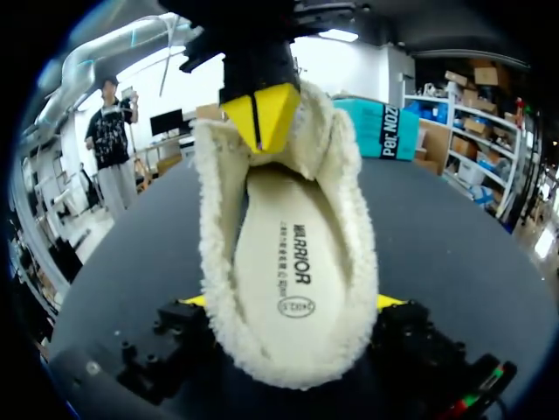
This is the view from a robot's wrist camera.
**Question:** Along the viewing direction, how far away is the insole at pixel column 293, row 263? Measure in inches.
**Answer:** 3.9 inches.

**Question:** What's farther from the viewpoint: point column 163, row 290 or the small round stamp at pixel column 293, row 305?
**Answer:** Point column 163, row 290.

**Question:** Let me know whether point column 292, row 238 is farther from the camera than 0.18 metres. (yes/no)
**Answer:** No.

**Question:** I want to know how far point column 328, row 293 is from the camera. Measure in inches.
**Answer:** 3.2 inches.

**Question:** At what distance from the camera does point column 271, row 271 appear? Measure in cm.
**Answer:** 9.5 centimetres.

